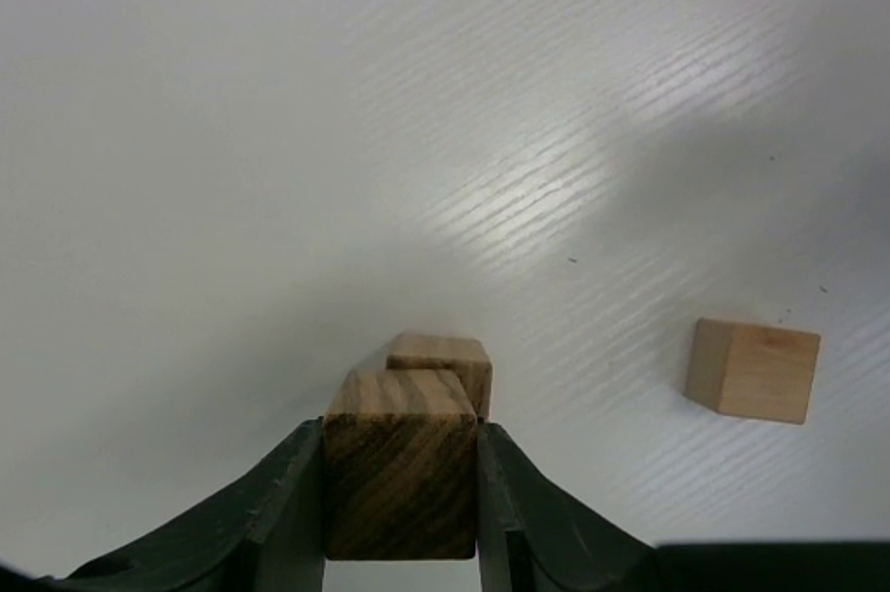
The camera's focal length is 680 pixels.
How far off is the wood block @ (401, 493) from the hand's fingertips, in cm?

1.8

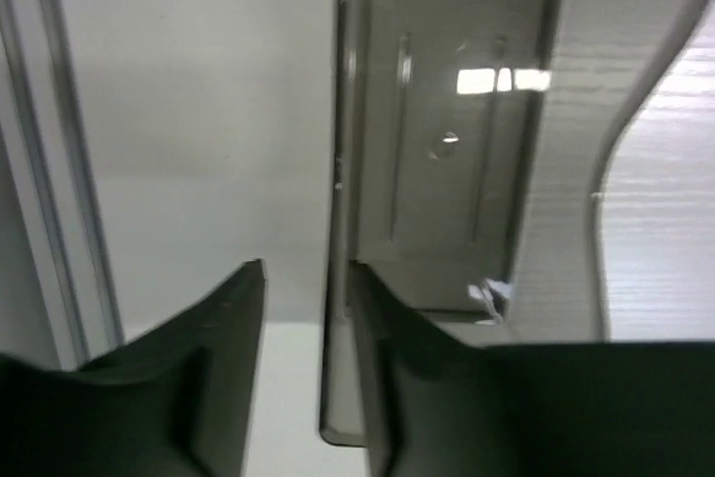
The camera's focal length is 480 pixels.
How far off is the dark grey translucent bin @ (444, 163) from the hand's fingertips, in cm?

6.6

